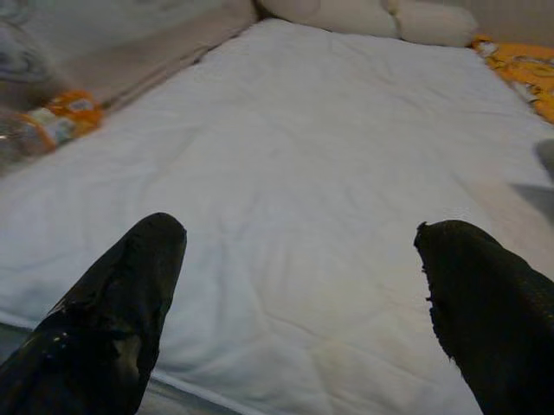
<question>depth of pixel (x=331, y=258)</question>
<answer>Approximately 13.6 inches</answer>
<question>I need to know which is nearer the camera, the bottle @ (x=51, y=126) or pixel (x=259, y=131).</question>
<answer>The bottle @ (x=51, y=126)</answer>
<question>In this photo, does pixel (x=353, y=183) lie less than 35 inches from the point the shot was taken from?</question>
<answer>Yes</answer>
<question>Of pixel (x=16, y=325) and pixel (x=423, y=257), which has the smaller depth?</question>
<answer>Pixel (x=423, y=257)</answer>
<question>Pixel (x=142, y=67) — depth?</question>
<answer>Approximately 24.3 inches</answer>
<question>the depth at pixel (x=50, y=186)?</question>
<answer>Approximately 15.1 inches</answer>
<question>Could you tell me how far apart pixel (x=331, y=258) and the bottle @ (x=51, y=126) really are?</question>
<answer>Approximately 14.3 inches</answer>
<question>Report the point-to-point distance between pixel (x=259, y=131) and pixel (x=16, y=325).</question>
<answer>Approximately 14.3 inches</answer>
